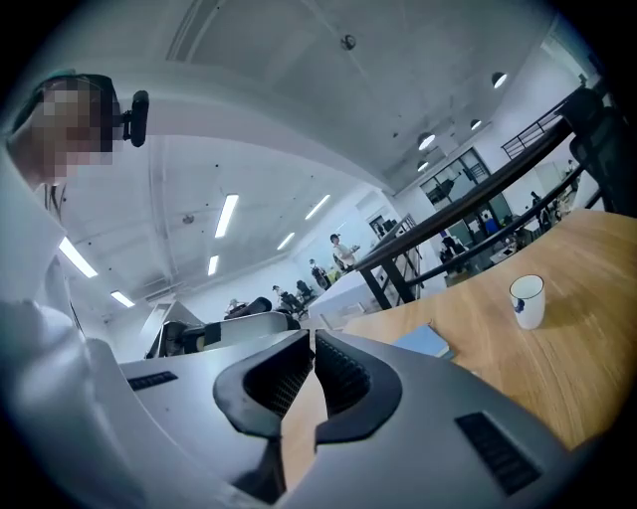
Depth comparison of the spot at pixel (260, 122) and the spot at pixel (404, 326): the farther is the spot at pixel (260, 122).
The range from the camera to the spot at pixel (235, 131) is 0.81 m.
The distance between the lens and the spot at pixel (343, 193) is 5.40 m.
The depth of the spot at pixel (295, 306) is 4.75 m.
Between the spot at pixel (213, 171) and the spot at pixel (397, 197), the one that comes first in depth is the spot at pixel (213, 171).
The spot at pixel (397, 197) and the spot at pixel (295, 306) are 5.70 m apart.
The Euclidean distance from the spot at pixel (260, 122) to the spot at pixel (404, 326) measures 1.50 m.
